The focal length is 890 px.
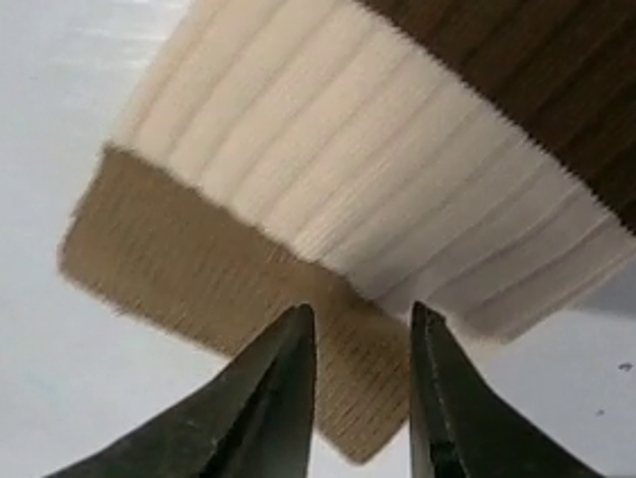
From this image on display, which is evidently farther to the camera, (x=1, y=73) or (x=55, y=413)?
(x=55, y=413)

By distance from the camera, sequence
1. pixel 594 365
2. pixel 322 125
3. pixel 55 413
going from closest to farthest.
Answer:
1. pixel 322 125
2. pixel 594 365
3. pixel 55 413

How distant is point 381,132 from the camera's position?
0.136 metres

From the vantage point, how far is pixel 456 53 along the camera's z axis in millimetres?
125

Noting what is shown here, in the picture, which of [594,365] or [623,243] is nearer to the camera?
[623,243]

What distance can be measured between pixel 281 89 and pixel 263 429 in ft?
0.187

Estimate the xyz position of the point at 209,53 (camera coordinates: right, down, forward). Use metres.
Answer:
(-0.017, -0.029, 0.140)

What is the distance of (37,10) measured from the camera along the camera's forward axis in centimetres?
14.7

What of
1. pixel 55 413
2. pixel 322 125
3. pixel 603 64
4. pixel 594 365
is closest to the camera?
pixel 603 64

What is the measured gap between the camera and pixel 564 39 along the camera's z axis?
11.8 centimetres

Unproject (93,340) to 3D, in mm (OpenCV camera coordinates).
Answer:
(-48, 22, 196)

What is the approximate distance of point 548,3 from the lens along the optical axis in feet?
0.378

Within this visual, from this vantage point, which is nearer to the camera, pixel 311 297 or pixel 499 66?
pixel 499 66

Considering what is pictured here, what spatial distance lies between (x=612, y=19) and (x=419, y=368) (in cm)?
5.4

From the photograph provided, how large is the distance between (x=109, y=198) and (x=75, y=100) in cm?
1.8

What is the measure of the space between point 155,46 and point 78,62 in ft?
0.050

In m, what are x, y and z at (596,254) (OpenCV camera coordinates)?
(0.044, 0.003, 0.138)

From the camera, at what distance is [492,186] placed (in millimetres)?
136

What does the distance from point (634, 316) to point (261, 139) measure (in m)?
0.070

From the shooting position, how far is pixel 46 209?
17.5 cm

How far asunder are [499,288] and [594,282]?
0.016 metres

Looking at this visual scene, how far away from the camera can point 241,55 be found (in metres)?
0.138

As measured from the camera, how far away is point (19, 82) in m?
0.157
